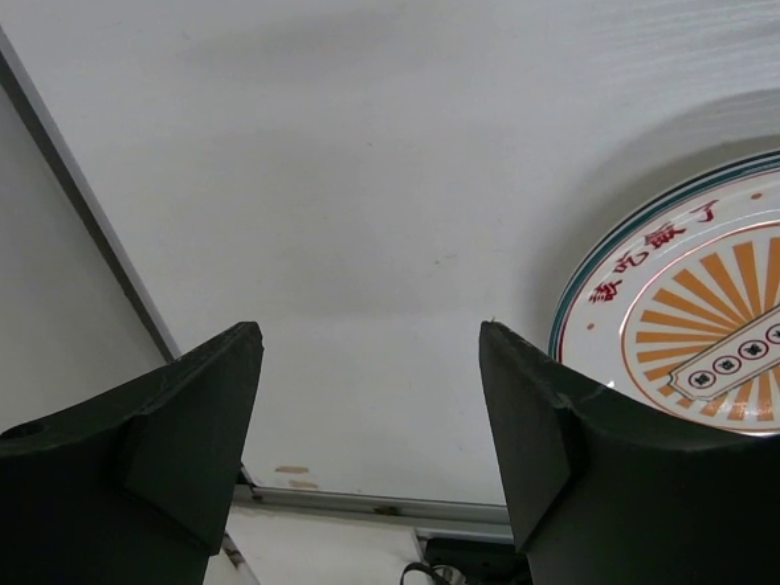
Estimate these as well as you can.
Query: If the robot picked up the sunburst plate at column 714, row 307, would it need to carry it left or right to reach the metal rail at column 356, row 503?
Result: left
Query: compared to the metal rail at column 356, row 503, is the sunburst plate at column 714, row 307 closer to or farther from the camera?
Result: closer
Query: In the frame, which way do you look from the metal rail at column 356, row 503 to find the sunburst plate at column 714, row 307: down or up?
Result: up
